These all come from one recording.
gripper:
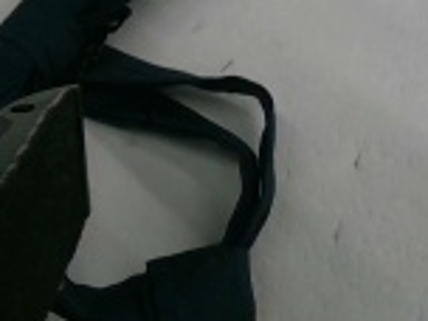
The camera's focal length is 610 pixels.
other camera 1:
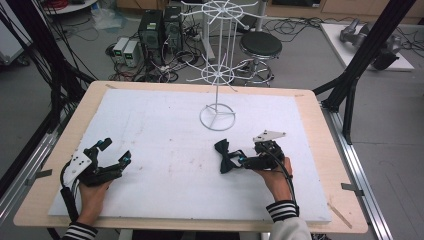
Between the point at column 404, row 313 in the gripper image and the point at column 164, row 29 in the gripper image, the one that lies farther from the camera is the point at column 164, row 29 in the gripper image.
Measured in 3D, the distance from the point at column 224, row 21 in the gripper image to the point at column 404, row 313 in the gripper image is 9 centimeters.
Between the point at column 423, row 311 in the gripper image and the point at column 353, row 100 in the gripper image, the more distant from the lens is the point at column 353, row 100 in the gripper image.
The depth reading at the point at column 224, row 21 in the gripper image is 17 centimeters.
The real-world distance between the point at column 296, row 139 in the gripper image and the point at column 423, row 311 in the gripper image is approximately 5 centimeters.
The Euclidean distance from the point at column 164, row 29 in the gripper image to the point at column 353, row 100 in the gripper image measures 6 centimeters.
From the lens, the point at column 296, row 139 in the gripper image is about 16 centimeters away.
